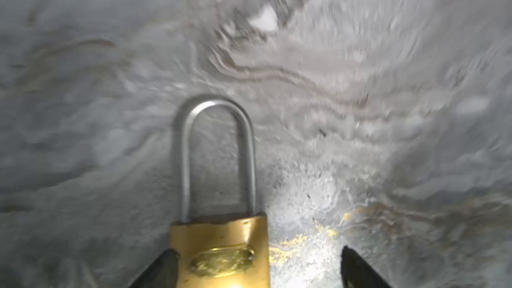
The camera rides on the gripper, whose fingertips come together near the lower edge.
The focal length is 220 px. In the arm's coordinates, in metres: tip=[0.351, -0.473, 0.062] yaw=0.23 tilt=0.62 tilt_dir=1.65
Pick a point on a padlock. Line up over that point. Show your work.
Padlock: pixel (221, 270)
Going straight down, the gripper lands at: (252, 240)
Error right in the image ≈ -0.018 m
Error up in the image ≈ -0.014 m
Image right, in the arm's axes = (cos(yaw), sin(yaw)) = (cos(0.23), sin(0.23)) = (0.974, 0.228)
Image up, in the arm's axes = (-sin(yaw), cos(yaw)) = (-0.228, 0.974)
Move = error right × image right + error up × image up = -0.018 × (0.974, 0.228) + (-0.014) × (-0.228, 0.974) = (-0.014, -0.018) m
Goal = tip + move = (0.351, -0.473) + (-0.014, -0.018) = (0.337, -0.491) m
Distance to move = √((-0.014)² + (-0.018)²) = 0.023 m
Lined up before moving (within 0.02 m)? 0.023 ≥ 0.02, so no
